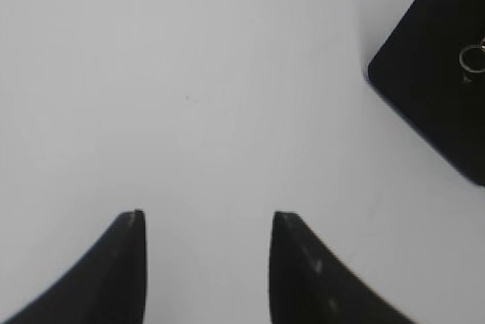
The lateral offset of the bag at [452, 60] from the gripper fingertips is 0.207m to the right.
In the gripper's forward direction, the gap from the tips to the silver zipper at [481, 51] measures 0.293m.
Laterally, the silver zipper at [481, 51] lies away from the gripper tips by 0.221m to the right.
Looking down the gripper's axis, the fingertips are behind the bag at [452, 60] by 0.308m.
